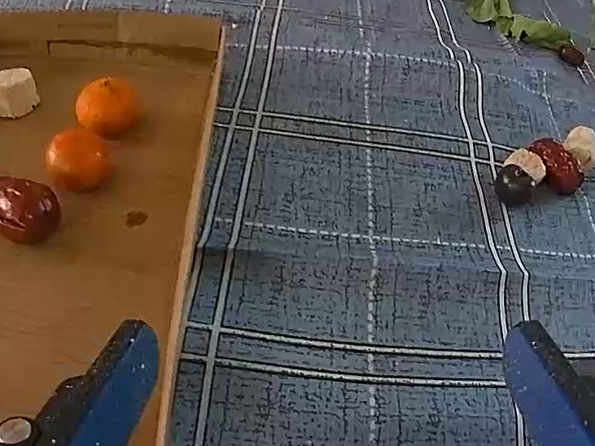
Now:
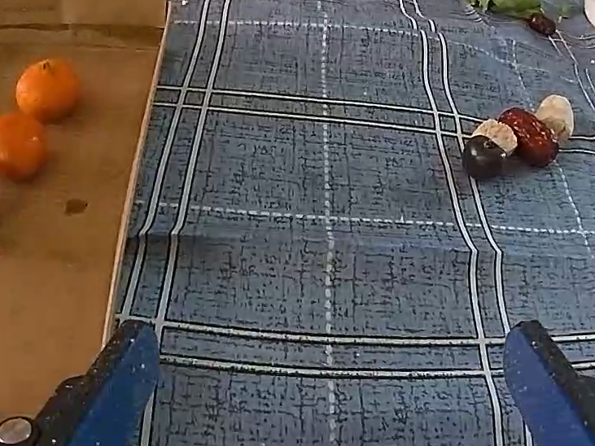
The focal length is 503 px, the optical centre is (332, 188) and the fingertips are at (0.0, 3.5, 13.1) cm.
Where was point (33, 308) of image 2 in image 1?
[97, 312]
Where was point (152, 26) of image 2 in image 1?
[206, 49]
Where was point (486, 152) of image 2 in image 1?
[516, 181]
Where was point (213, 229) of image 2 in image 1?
[266, 245]
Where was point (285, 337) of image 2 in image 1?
[331, 345]
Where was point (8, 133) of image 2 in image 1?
[72, 146]
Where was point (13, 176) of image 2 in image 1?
[74, 187]
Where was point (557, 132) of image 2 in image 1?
[582, 161]
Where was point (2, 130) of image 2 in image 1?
[66, 143]
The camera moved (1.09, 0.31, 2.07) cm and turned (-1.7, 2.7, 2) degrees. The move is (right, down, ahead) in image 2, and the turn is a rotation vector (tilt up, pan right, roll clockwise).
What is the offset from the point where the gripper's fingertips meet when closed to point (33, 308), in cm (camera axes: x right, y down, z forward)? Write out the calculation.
Same point in image 1: (97, 312)
Lens distortion: too large to triangulate
Depth ~ 17.3 cm
Right of the camera ~ -12.1 cm
Down from the camera ~ 4.8 cm
From the fingertips = (right, down, depth) - fingertips = (-12.1, 4.8, 17.3) - (0.0, 3.5, 13.1) = (-12.1, 1.3, 4.2) cm
Between the fingers? no
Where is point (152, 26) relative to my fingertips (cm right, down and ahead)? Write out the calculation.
Same point in image 1: (206, 49)
Lens distortion: too large to triangulate
Depth ~ 29.0 cm
Right of the camera ~ -11.3 cm
Down from the camera ~ -10.2 cm
From the fingertips = (right, down, depth) - fingertips = (-11.3, -10.2, 29.0) - (0.0, 3.5, 13.1) = (-11.3, -13.7, 15.9) cm
Between the fingers? no
